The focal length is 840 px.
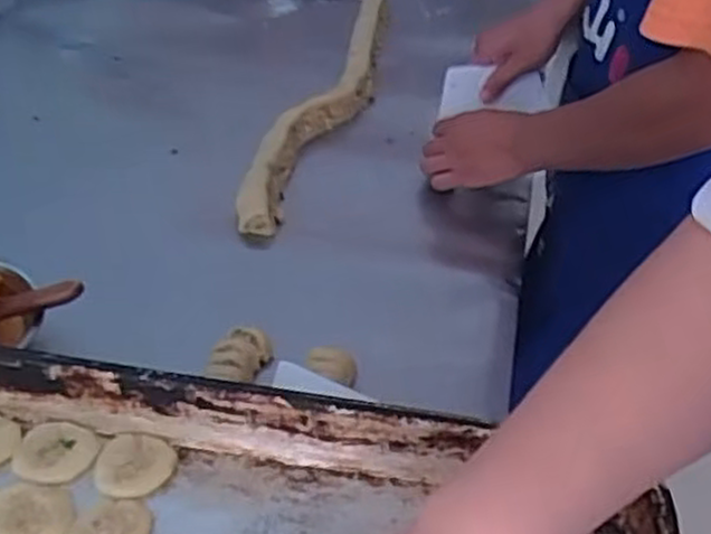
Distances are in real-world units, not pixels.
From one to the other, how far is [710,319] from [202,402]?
0.985 feet

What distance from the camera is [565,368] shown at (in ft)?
1.285

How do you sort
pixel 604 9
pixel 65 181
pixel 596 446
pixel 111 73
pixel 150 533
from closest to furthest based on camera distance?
pixel 596 446
pixel 150 533
pixel 604 9
pixel 65 181
pixel 111 73

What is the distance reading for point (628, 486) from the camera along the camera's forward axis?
37.4cm

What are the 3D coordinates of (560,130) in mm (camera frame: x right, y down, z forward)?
(199, -133, 806)

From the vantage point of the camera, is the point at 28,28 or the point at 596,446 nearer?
the point at 596,446

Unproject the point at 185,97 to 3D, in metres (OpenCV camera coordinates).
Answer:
(-0.228, -0.227, 1.111)

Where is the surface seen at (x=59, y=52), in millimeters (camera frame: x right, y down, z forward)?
(-410, -298, 1147)

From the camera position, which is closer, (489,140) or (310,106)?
(489,140)

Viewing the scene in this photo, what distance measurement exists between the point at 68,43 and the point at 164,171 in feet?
0.986

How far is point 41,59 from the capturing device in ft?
3.676

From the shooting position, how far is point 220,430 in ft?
1.737

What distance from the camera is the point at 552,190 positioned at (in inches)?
36.83

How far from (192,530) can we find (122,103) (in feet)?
2.377

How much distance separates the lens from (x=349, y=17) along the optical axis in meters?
1.344

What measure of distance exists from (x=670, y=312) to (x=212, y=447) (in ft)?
0.966

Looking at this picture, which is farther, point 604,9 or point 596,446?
point 604,9

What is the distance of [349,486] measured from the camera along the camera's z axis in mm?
515

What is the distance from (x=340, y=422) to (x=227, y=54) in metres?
0.828

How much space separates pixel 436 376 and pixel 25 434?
35.7 centimetres

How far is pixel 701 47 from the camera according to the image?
600mm

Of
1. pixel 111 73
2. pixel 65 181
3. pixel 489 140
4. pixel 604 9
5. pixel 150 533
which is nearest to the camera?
pixel 150 533

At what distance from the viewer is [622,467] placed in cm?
36.8
